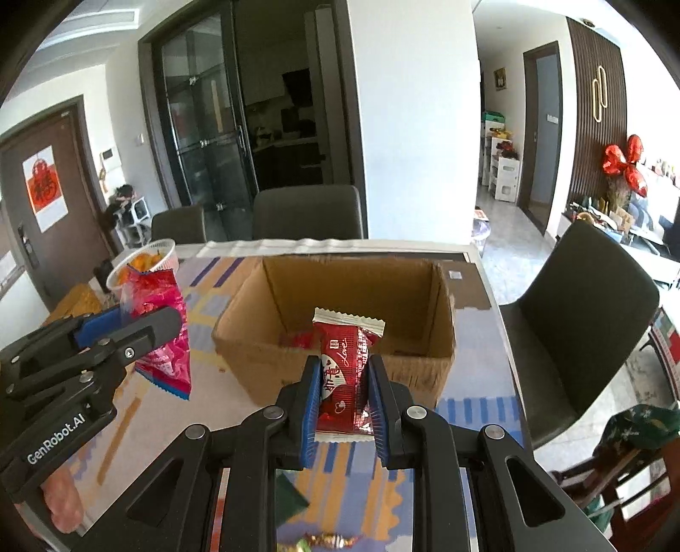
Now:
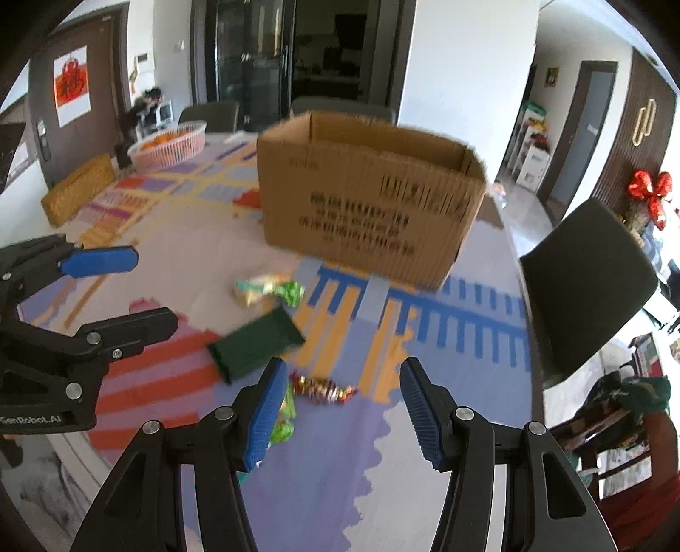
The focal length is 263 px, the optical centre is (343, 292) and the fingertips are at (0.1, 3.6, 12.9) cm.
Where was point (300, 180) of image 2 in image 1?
[265, 371]
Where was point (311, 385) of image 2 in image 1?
[322, 540]
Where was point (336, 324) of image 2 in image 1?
[334, 481]
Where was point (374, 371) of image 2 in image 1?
[374, 516]
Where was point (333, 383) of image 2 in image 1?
[339, 535]
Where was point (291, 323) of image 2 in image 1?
[294, 489]
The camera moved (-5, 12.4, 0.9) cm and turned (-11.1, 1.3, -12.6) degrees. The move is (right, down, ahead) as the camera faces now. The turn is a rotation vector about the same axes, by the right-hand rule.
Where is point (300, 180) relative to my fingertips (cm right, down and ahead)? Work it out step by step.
In image 1: (265, 371)
Lens distortion: too large to triangulate
Estimated depth ≈ 24.4 cm
Right of the camera ≈ -4.4 cm
Down from the camera ≈ -11.2 cm
From the fingertips = (right, down, depth) - fingertips = (-4.4, -11.2, 24.4) - (0.1, 3.6, 12.9) = (-4.5, -14.8, 11.5) cm
Between the fingers? no
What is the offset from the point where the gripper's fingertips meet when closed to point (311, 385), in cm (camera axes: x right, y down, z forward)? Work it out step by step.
In image 1: (322, 540)
Lens distortion: too large to triangulate
Estimated depth ≈ 21.0 cm
Right of the camera ≈ -2.7 cm
Down from the camera ≈ 7.9 cm
From the fingertips = (right, down, depth) - fingertips = (-2.7, 7.9, 21.0) - (0.1, 3.6, 12.9) = (-2.8, 4.3, 8.1) cm
Between the fingers? no
